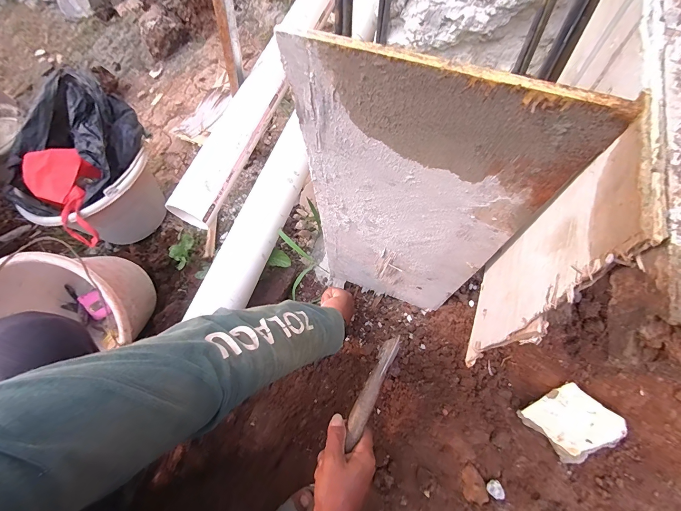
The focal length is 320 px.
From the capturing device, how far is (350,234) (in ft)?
1.392

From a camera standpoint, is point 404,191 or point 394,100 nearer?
point 394,100

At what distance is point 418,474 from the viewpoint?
1.506 feet

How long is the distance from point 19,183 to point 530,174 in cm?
95.1

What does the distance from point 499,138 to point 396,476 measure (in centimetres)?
49.8

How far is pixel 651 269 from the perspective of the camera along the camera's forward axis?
0.425ft

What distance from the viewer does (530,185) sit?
21.8 cm

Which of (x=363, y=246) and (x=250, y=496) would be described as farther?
(x=250, y=496)

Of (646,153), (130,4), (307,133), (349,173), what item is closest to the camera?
(646,153)

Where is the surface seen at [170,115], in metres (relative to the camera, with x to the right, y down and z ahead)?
(-0.575, -0.471, 1.064)

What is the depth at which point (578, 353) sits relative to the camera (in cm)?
45.6

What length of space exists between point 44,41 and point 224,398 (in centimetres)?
179.3

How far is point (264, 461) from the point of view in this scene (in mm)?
533

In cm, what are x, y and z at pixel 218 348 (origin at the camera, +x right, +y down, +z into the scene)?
(-9.8, 7.5, 25.3)

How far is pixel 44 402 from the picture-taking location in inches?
6.10

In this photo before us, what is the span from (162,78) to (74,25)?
0.579m

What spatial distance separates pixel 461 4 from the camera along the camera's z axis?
0.295 meters

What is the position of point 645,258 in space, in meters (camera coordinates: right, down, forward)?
(0.129, 0.001, 0.134)

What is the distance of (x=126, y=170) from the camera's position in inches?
28.25

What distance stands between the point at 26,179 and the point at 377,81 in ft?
2.756

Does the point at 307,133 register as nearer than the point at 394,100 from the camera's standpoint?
No

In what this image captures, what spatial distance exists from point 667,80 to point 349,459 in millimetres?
432

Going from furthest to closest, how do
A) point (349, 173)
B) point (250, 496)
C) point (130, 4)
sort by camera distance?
1. point (130, 4)
2. point (250, 496)
3. point (349, 173)
